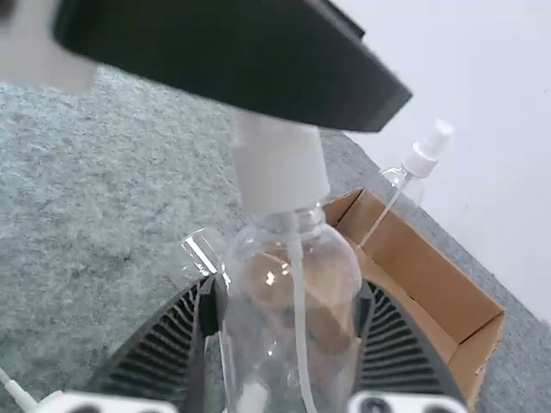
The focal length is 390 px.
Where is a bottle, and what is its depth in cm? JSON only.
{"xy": [289, 279], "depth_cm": 10.5}
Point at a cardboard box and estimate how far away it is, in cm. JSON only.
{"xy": [460, 318], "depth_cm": 32.7}
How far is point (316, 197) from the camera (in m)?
0.10
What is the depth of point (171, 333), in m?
0.10
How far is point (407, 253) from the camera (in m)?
0.35
